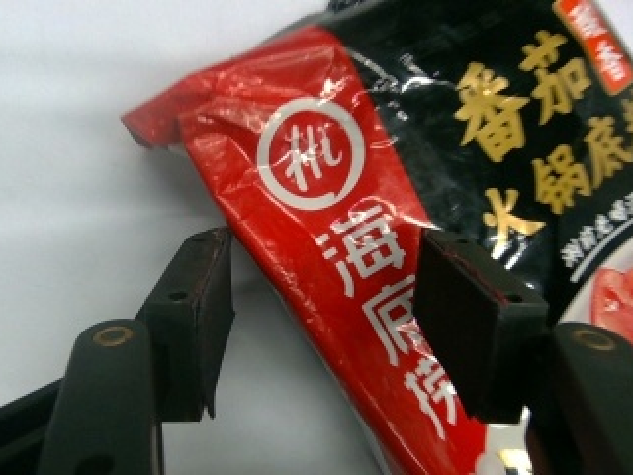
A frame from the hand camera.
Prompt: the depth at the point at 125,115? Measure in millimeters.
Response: 112 mm

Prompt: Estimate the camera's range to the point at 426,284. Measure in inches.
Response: 3.7 in

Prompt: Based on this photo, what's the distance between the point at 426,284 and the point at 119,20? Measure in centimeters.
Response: 11.9 cm

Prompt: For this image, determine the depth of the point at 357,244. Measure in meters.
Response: 0.098 m

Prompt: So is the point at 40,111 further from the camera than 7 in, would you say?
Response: no

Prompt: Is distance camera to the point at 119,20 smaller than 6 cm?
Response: no

